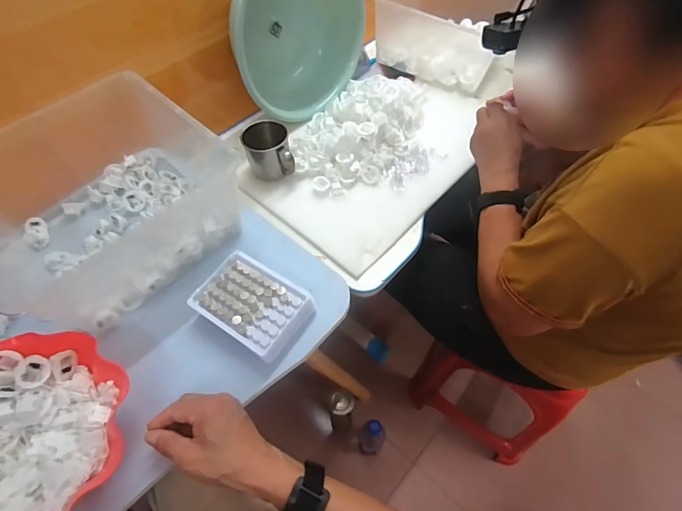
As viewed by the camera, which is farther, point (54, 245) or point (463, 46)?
point (463, 46)

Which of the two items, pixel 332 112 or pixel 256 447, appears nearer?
pixel 256 447

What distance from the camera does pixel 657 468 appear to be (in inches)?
42.78

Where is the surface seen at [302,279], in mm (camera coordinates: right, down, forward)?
(-54, 34, 552)

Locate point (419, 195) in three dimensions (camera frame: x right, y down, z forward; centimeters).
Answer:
(14.2, -10.7, 70.7)

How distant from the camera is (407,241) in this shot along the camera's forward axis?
659 millimetres

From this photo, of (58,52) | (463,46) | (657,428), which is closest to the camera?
(58,52)

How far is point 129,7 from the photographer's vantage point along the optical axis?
0.606 m

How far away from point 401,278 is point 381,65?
535 millimetres

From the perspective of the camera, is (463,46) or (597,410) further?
(597,410)

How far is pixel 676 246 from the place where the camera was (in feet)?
1.203

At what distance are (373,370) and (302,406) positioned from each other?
0.741 feet

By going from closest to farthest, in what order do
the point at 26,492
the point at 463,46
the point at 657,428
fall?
the point at 26,492
the point at 463,46
the point at 657,428

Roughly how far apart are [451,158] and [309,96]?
343 mm

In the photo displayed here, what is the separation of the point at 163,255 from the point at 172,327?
0.099 metres

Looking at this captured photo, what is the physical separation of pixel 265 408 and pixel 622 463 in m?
1.024

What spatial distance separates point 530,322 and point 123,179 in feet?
2.140

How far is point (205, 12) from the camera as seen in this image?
0.684 m

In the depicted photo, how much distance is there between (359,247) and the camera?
0.656 m

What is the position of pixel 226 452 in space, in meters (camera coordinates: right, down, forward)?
(-0.110, 0.190, 0.382)

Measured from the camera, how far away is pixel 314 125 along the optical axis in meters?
0.804

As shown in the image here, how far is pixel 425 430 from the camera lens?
42.47 inches

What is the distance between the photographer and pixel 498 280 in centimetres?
52.5
